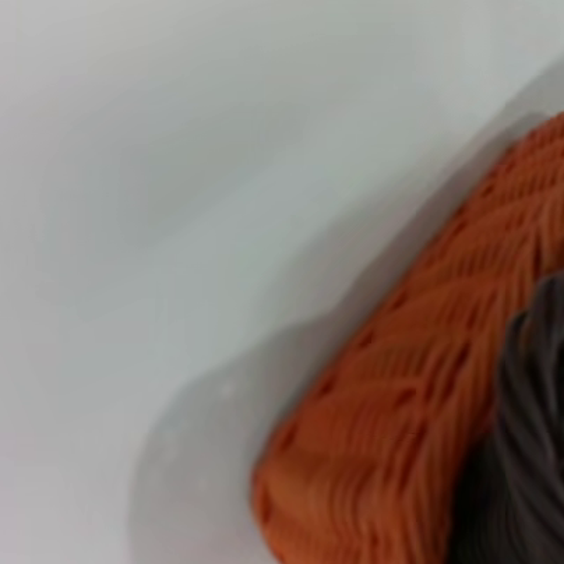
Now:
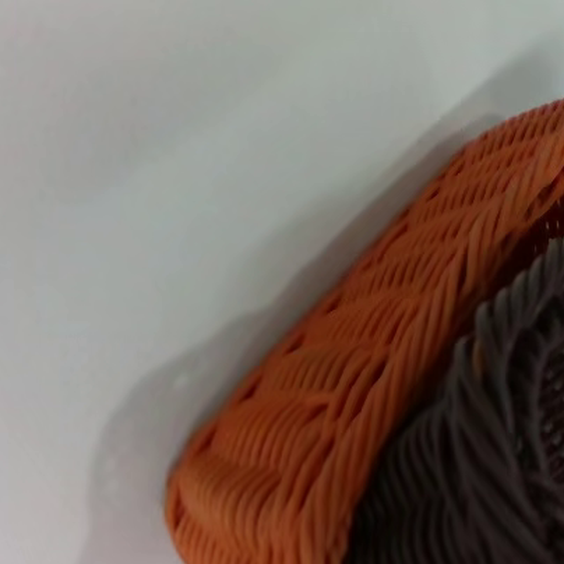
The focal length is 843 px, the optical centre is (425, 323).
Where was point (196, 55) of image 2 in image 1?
[213, 40]
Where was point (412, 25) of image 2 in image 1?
[442, 17]
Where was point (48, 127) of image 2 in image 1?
[52, 114]
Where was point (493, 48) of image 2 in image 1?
[527, 44]
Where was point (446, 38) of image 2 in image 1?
[478, 32]
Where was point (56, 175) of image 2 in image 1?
[62, 167]
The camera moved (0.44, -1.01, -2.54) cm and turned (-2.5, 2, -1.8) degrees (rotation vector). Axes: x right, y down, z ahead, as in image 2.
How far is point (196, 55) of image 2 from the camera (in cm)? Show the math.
In image 1: (213, 40)
Lens distortion: small
Corrected for the turn = (213, 40) rotated by (2.5, -2, 1.8) degrees = (188, -12)
Disparity in y = -12 - 55 = -67 px
Pixels from centre = -12 - 323 = -335 px
Depth = (focal length * move down - pixels from centre * move ahead) / disparity = (843 * (-1.01) - (-335) * (-2.54)) / (-67) = (-851.43 - 850.9) / (-67) = -1702.33 / (-67) = 25.4 cm
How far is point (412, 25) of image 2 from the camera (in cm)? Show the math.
In image 1: (442, 17)
Lens distortion: small
Corrected for the turn = (442, 17) rotated by (2.5, -2, 1.8) degrees = (423, -25)
Disparity in y = -25 - 25 = -50 px
Pixels from centre = -25 - 323 = -348 px
Depth = (focal length * move down - pixels from centre * move ahead) / disparity = (843 * (-1.01) - (-348) * (-2.54)) / (-50) = (-851.43 - 883.92) / (-50) = -1735.35 / (-50) = 34.7 cm
